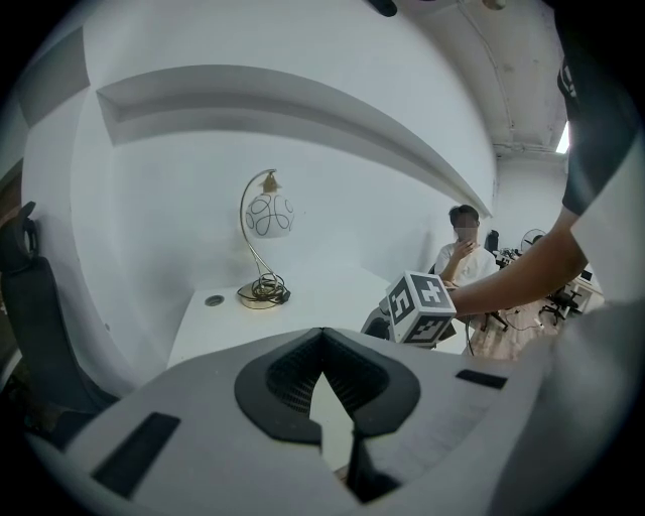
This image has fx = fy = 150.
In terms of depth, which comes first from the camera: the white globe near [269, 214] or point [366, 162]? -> The white globe near [269, 214].
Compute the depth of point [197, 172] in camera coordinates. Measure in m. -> 0.377 meters.
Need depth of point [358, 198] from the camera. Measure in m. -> 0.686 meters.
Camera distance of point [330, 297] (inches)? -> 21.0 inches.
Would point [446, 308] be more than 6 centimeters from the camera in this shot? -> Yes.
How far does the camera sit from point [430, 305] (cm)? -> 15.4 centimeters.
